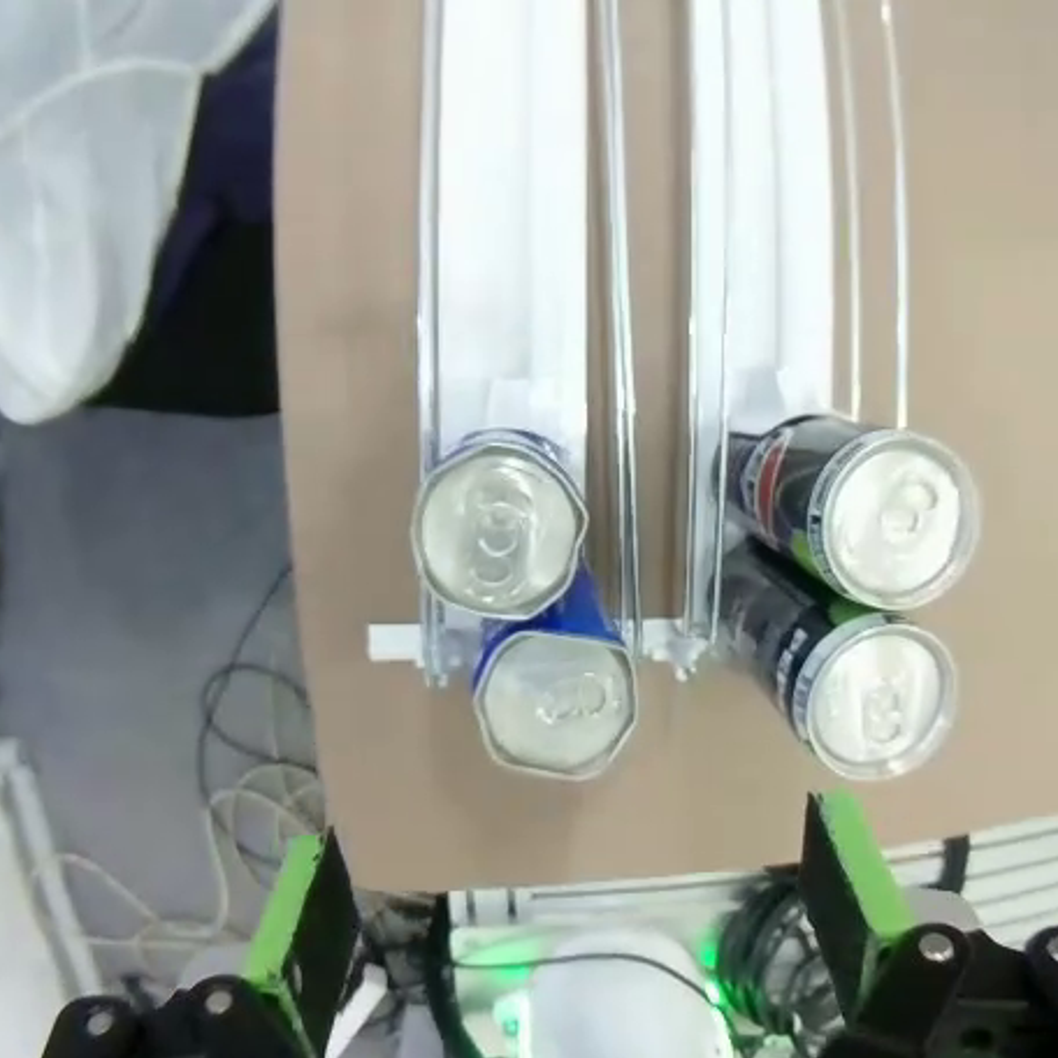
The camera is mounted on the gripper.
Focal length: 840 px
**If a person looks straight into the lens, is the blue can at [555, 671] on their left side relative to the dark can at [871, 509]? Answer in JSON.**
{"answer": "no"}

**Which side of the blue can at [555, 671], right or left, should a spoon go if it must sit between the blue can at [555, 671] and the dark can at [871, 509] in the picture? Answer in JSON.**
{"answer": "right"}

